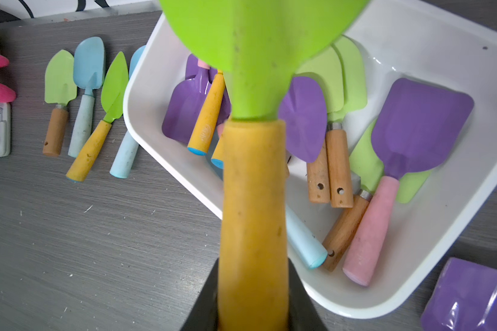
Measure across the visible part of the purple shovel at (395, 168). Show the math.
Physical size ≈ 19.2 cm
Edges: (343, 270), (437, 87)
Apparent size = √((437 − 343)² + (270 − 87)²) = 206 px
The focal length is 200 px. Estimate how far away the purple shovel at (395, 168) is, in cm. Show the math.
Distance = focal length × physical size / apparent size = 200 × 19.2 / 206 = 18.6 cm
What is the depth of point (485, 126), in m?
0.17
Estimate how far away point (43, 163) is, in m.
0.40
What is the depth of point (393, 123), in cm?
21.3
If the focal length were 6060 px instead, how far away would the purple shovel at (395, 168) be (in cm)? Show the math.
Distance = focal length × physical size / apparent size = 6060 × 19.2 / 206 = 564.8 cm
